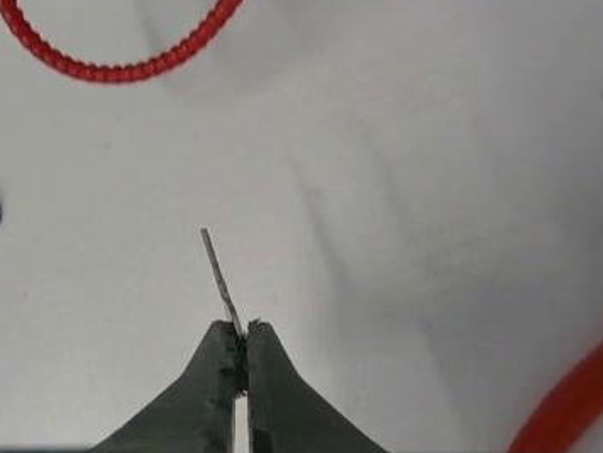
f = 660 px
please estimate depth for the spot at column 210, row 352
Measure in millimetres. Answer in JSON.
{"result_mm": 118}
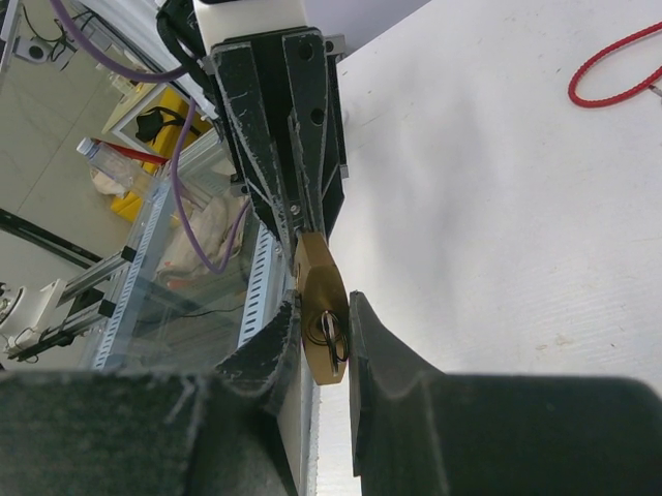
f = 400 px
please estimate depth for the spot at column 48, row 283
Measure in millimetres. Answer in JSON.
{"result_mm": 2174}
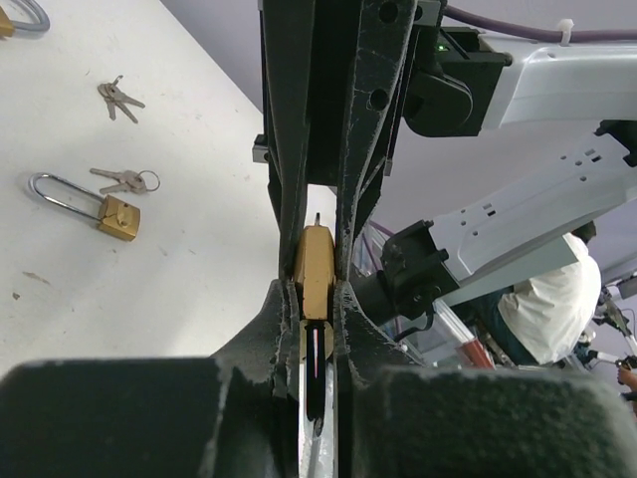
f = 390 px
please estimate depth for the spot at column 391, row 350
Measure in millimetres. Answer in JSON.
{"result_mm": 83}
